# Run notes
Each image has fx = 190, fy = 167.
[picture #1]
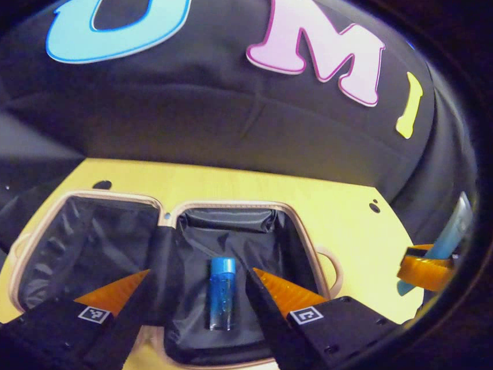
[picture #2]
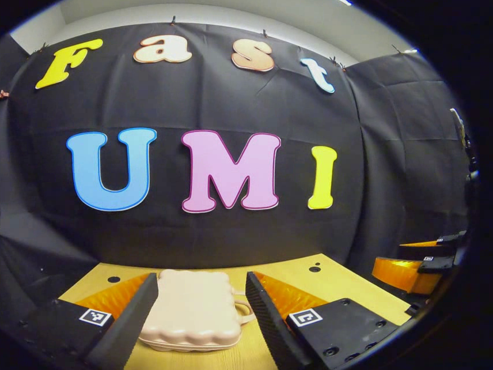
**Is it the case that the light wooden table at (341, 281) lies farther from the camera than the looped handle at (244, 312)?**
yes

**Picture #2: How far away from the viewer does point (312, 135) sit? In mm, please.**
Approximately 786 mm.

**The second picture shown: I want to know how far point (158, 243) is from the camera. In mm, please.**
It's 647 mm away.

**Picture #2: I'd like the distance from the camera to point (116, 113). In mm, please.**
Looks like 508 mm.

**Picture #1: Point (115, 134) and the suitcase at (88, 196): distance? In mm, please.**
Straight line: 200 mm.

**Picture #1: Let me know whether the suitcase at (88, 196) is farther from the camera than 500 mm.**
no

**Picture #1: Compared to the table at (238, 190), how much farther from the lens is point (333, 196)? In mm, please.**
Close to 79 mm.

